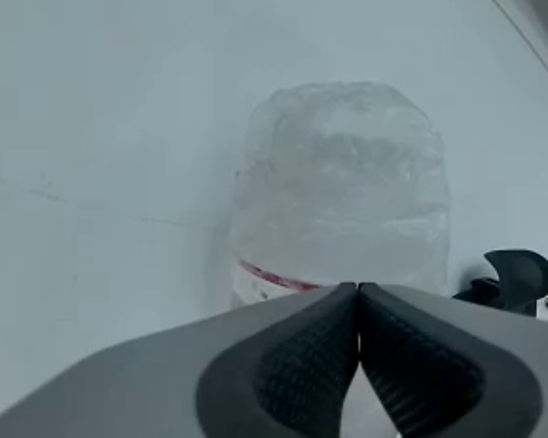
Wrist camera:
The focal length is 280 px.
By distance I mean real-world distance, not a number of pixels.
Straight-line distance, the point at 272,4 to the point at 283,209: 37.2 cm.
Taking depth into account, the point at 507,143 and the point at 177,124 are 103.7 cm apart.
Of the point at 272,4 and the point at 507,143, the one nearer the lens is the point at 272,4.
